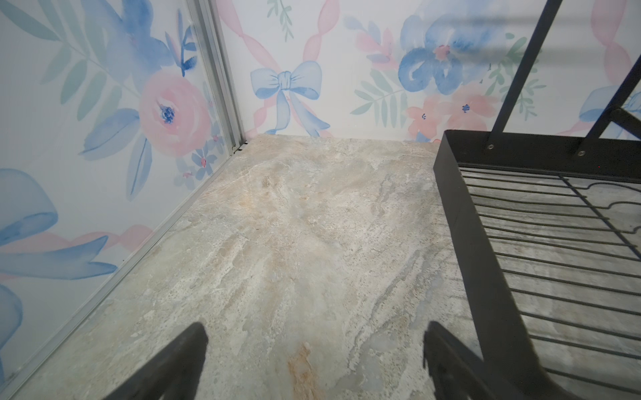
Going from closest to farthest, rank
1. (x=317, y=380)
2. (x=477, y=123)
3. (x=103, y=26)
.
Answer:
(x=317, y=380)
(x=103, y=26)
(x=477, y=123)

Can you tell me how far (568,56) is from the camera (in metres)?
0.335

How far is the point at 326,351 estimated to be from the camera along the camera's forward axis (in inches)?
6.78

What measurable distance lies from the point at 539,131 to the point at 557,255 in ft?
0.915

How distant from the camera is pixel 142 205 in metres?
0.324

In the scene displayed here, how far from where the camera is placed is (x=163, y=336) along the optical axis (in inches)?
7.31

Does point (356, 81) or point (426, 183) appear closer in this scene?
point (426, 183)

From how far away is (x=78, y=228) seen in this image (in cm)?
25.2

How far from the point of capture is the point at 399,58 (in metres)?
0.376

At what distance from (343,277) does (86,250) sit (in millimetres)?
297

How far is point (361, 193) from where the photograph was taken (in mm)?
318

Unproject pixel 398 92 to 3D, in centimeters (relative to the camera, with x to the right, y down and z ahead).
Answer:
(15.0, -18.8, 40.4)

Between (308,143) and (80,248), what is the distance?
1.166ft

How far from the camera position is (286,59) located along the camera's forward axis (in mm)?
411

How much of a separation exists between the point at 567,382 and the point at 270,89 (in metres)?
0.511

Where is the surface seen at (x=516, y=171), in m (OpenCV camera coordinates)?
(0.280, -0.042, 0.312)

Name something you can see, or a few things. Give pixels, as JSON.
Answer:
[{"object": "empty black two-tier dish rack", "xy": [486, 277]}]

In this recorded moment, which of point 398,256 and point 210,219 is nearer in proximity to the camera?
point 398,256
